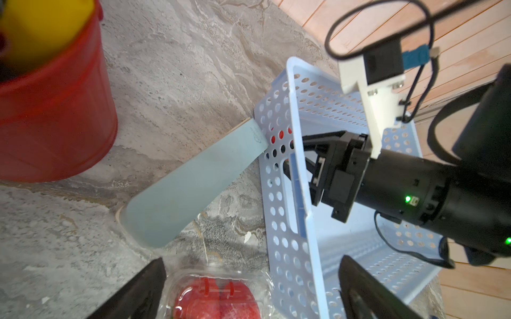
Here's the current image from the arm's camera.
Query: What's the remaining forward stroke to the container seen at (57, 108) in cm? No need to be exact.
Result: 1
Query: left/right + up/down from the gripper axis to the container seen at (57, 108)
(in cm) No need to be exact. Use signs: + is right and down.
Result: -8, -7
